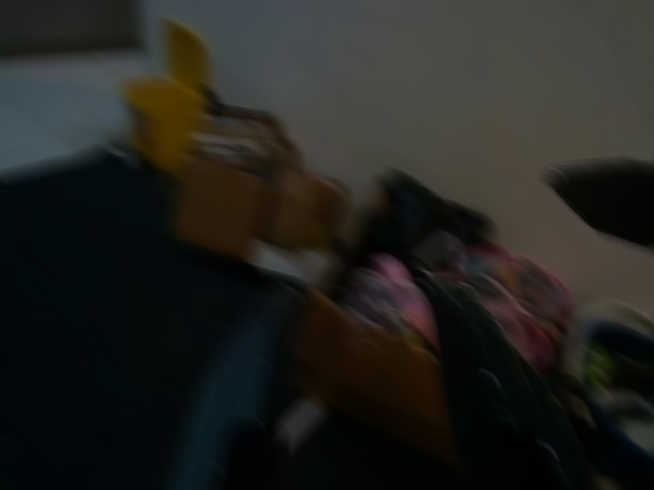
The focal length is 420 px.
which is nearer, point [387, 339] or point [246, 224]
point [387, 339]

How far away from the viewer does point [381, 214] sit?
0.925 m

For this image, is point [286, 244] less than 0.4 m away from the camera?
no

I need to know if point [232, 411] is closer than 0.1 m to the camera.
yes

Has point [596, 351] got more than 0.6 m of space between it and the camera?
yes

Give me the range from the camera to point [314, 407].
0.875 m

